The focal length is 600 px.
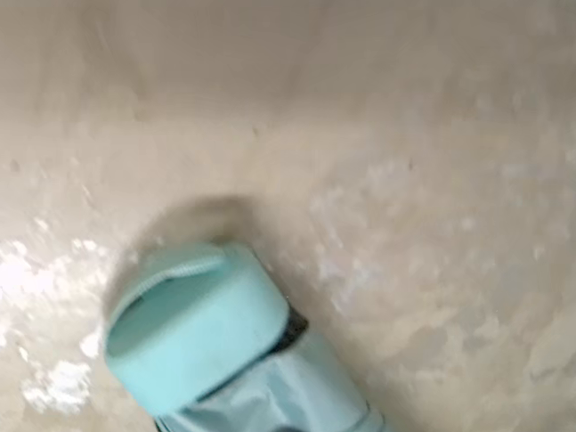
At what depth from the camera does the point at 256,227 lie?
19.9 centimetres

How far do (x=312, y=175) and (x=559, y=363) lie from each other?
117mm

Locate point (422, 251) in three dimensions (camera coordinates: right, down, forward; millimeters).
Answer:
(40, 12, 220)

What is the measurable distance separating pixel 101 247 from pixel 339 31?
9.1cm

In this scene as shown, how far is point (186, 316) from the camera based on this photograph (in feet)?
0.554

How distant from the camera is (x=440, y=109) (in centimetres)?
20.6

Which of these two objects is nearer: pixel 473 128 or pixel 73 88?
pixel 73 88

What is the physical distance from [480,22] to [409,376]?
110mm

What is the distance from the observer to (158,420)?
0.608 ft

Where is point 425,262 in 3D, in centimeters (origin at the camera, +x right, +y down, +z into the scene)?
(4.1, 1.5, 22.1)

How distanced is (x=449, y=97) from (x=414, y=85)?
0.012 metres

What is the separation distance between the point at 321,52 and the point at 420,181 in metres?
0.051

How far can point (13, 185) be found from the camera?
0.562 ft

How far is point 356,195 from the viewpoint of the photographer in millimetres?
206

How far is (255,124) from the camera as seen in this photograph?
190 millimetres

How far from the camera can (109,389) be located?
201 mm

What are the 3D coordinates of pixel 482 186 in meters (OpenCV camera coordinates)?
(0.056, -0.007, 0.218)

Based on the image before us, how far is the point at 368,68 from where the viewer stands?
195 millimetres

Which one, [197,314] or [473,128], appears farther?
[473,128]
